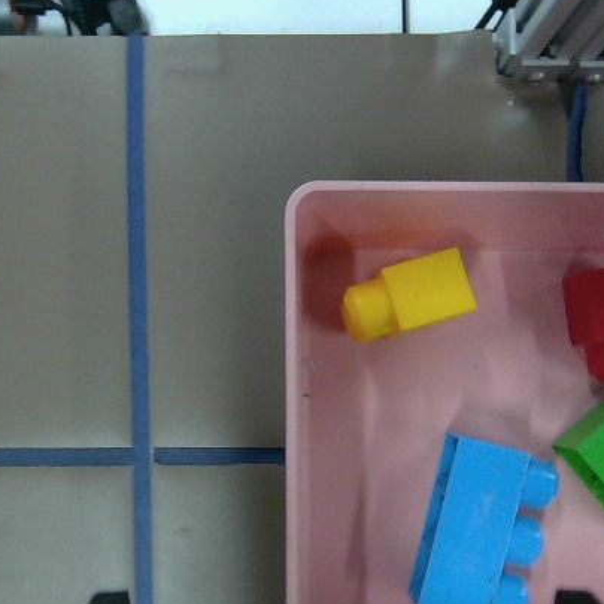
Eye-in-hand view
Which border of the frame, right or left, lies nearest the blue block at (476, 531)? Return JSON.
Answer: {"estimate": "right"}
If arms enter from the left and right edges of the photo and the nearer arm always does the grasp, should the left arm take the yellow block at (424, 290)? Return JSON.
Answer: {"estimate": "no"}
